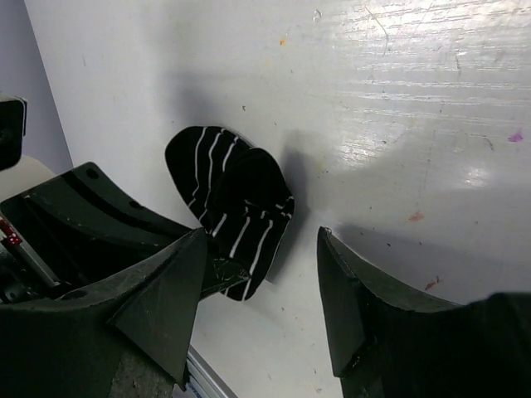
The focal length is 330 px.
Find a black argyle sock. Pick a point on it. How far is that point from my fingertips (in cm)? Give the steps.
Where the fingertips would meet: at (260, 237), depth ≈ 14.9 cm
Black argyle sock: at (229, 182), depth ≈ 16.6 cm
Forward = object depth - fingertip depth = 16.6 - 14.9 = 1.7 cm
Right of the fingertips ≈ -1.6 cm
Down from the fingertips ≈ -2.6 cm
Straight-line distance = √(forward² + right² + down²) = √(1.7² + (-1.6)² + (-2.6)²) = 3.5 cm
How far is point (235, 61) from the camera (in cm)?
16.9
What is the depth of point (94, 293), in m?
0.077
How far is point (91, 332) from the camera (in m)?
0.057
